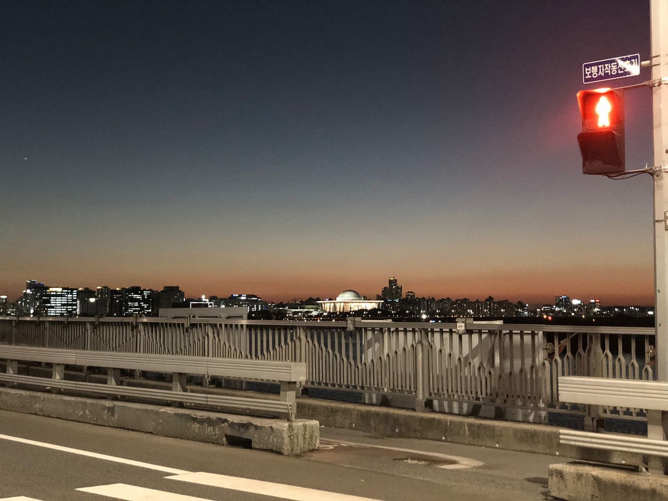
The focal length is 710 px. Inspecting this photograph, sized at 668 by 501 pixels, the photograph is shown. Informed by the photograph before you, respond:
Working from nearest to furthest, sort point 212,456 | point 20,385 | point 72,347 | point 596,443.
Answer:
1. point 596,443
2. point 212,456
3. point 20,385
4. point 72,347

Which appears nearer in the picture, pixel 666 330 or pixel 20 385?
pixel 666 330

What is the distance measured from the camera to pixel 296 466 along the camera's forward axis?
830cm

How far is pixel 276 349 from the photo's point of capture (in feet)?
42.4

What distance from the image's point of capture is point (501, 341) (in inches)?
391

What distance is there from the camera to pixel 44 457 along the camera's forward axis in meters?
8.48

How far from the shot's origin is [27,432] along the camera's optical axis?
10273 millimetres

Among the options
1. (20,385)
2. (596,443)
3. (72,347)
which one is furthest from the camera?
(72,347)

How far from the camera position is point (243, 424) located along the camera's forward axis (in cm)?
934

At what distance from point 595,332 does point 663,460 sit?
108 inches

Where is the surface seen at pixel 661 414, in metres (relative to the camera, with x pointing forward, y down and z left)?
(6.43, 1.48, -2.96)

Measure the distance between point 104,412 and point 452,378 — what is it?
5387mm

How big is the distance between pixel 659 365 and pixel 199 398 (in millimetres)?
6039

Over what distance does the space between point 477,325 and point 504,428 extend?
1459 millimetres

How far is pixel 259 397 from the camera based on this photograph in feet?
41.6

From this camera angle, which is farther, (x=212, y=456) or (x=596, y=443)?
(x=212, y=456)

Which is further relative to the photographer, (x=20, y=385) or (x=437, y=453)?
(x=20, y=385)

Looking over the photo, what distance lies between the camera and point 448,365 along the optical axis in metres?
10.5

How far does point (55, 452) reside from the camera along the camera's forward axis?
8828 mm

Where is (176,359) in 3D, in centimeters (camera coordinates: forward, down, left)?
(1048, 160, 233)

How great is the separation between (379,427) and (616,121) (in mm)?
5744

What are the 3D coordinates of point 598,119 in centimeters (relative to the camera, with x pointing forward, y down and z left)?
(761, -140, -283)

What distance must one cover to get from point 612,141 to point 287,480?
499 centimetres
